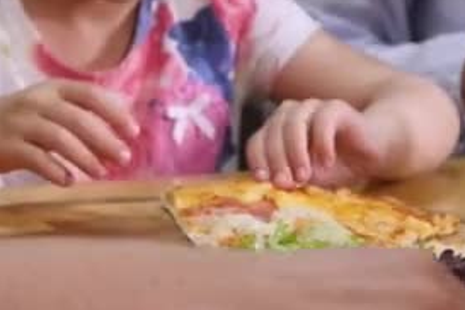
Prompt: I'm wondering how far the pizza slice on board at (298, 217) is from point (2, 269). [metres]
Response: 0.51

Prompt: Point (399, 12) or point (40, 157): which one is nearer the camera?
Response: point (40, 157)

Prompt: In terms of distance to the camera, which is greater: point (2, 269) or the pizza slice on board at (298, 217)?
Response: pizza slice on board at (298, 217)

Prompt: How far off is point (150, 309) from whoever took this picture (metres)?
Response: 0.89

